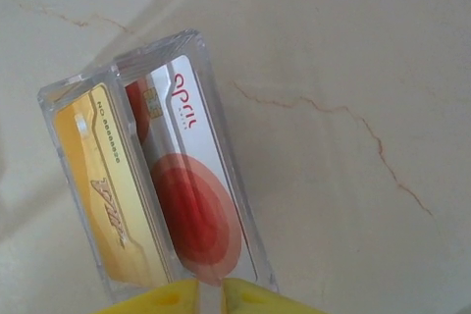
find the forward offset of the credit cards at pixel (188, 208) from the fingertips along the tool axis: about 2.2 inches
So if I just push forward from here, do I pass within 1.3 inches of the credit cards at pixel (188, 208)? yes
